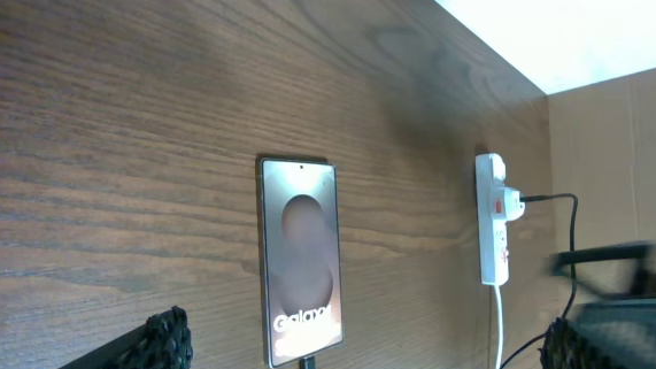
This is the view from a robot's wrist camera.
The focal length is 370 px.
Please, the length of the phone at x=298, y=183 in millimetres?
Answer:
160 millimetres.
